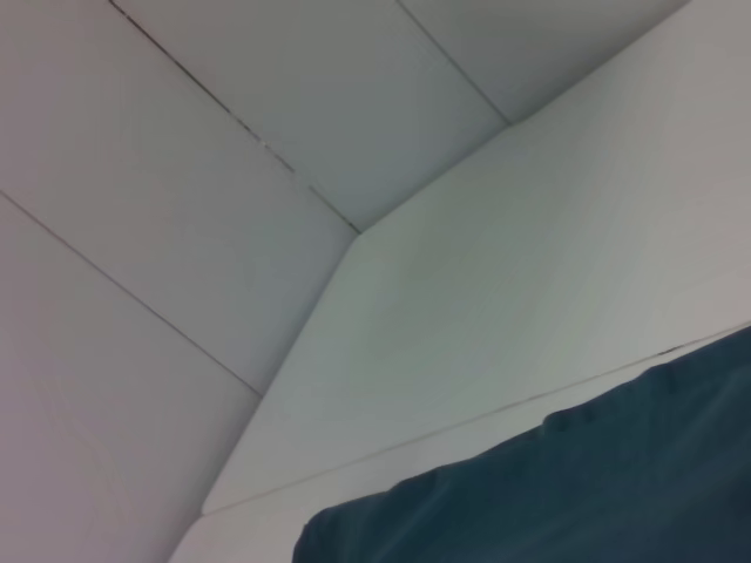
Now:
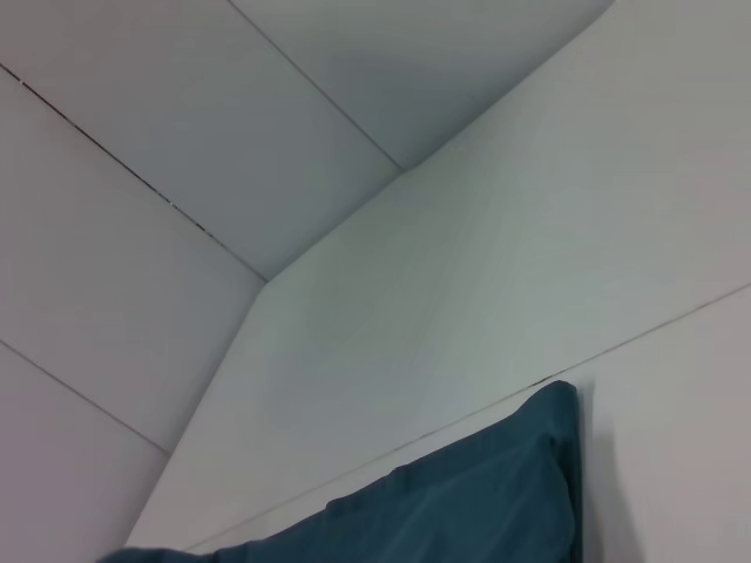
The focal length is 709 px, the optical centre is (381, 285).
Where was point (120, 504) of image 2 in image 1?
[213, 439]
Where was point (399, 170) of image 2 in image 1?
[505, 123]
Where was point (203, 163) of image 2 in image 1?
[304, 109]
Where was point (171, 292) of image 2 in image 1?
[267, 238]
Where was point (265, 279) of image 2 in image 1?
[358, 231]
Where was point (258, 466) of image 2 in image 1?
[352, 413]
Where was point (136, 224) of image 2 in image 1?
[237, 168]
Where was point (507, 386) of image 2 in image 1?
[630, 353]
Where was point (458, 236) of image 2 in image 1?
[571, 193]
